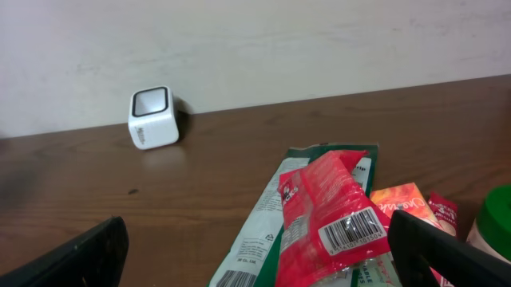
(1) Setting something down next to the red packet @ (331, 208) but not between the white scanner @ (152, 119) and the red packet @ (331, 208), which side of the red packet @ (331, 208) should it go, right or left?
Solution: right
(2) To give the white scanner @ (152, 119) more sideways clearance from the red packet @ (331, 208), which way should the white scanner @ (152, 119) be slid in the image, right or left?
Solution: left
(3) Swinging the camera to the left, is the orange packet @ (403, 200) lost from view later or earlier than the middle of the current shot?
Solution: earlier
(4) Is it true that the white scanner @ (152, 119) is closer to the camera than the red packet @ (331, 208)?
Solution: no
